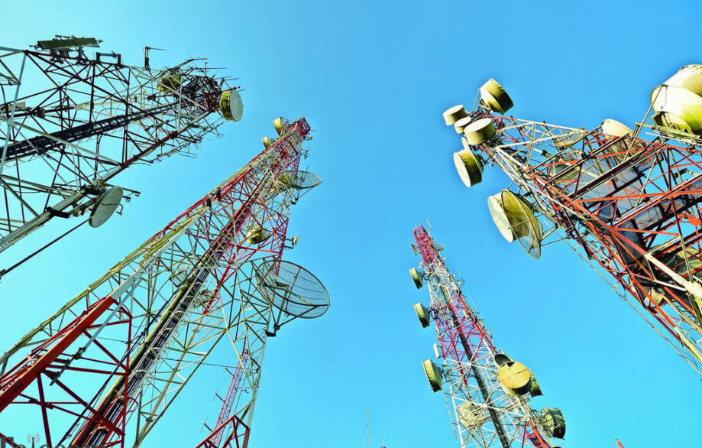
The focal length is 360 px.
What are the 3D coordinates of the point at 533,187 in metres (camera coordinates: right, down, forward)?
(6.95, -1.39, 13.47)

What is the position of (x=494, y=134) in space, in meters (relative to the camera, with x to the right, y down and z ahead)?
(6.49, -4.07, 15.97)

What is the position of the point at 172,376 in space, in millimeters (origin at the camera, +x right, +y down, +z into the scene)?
(-6006, 5110, 12306)

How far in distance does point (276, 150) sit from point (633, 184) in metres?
19.9

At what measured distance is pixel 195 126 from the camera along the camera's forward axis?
16756 millimetres

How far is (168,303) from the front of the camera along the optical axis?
1392 cm

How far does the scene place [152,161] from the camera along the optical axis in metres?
14.1

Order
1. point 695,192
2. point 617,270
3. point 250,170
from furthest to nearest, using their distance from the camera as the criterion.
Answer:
point 250,170 > point 617,270 > point 695,192

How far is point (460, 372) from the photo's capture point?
73.3 feet

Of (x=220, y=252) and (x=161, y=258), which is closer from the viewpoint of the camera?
(x=161, y=258)

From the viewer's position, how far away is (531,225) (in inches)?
524

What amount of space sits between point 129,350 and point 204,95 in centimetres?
1450

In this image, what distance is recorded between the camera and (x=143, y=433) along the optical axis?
11.1 m

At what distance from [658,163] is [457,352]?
17.0 m

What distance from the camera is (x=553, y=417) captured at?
65.0 feet

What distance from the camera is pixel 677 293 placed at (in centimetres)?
1011

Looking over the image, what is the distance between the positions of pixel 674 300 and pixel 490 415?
12.9m

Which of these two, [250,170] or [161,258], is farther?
[250,170]

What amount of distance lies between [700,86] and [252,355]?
1638 cm

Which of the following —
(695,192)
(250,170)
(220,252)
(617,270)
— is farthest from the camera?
(250,170)

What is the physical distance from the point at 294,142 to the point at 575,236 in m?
21.4

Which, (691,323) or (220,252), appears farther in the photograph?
(220,252)

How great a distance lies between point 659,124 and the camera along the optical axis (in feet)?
38.0
